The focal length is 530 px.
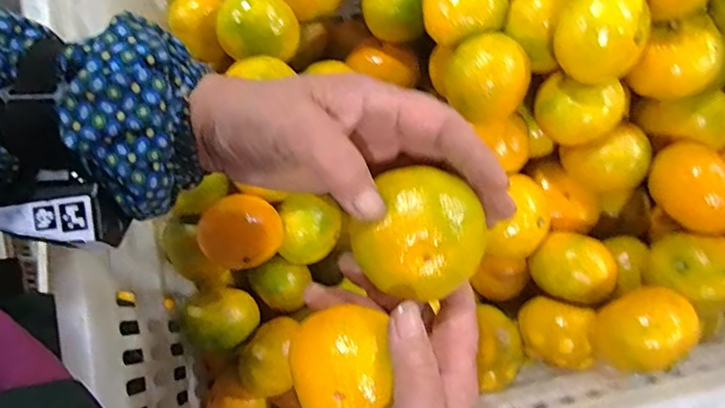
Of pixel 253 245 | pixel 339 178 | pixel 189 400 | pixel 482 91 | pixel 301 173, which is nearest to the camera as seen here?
pixel 339 178

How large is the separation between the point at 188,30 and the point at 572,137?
1.015ft

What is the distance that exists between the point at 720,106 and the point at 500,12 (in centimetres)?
17.6

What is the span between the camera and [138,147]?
0.817ft

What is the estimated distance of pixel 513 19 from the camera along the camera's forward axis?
0.389 m

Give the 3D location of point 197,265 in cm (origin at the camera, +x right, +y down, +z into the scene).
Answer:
(-14.1, 5.2, 45.1)

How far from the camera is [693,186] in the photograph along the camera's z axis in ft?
1.238

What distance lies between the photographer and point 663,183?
0.393 metres

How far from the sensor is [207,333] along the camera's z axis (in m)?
0.440

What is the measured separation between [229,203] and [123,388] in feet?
0.485

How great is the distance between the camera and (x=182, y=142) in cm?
26.9

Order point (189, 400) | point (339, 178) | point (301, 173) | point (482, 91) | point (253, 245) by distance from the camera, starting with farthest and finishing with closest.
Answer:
point (189, 400) > point (253, 245) > point (482, 91) > point (301, 173) > point (339, 178)

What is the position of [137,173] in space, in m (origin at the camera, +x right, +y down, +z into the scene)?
(-0.107, -0.014, 0.252)

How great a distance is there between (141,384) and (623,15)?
40.6 centimetres

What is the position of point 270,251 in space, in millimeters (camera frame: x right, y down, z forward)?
(-73, 38, 422)

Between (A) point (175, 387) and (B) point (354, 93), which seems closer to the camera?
(B) point (354, 93)

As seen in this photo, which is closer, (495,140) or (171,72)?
(171,72)

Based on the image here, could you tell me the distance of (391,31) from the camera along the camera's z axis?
0.431 m

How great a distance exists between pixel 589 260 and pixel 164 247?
1.124 ft

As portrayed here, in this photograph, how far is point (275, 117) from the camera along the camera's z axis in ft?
0.786

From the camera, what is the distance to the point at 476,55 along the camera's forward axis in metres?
0.365

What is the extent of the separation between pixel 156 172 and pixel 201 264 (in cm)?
20.8

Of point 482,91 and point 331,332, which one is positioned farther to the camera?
point 482,91
